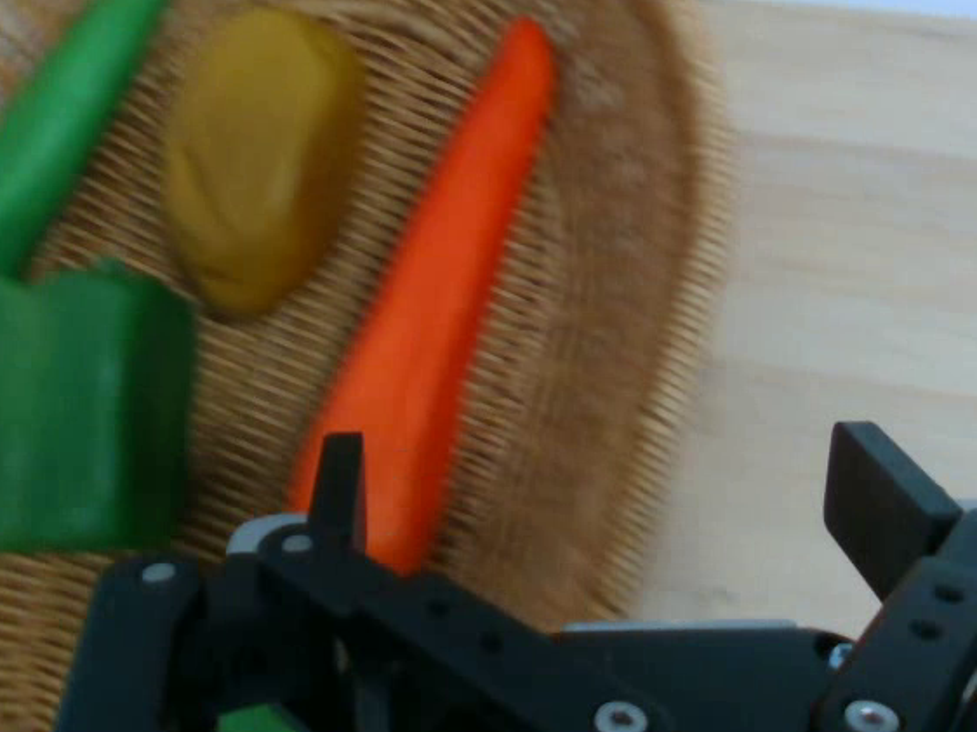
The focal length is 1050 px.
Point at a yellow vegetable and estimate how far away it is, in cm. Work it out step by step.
Pixel: (268, 110)
Opposite edges: (242, 313), (280, 11)
Apparent size = sqrt((280 - 242)**2 + (313 - 11)**2) = 304 px
True size ~ 8.9 cm
Distance = focal length * true size / apparent size = 1050 * 8.9 / 304 = 30.7 cm
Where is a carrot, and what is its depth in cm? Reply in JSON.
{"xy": [404, 376], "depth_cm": 29.6}
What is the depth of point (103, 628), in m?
0.116
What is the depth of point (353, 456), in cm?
16.8
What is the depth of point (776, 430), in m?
0.317
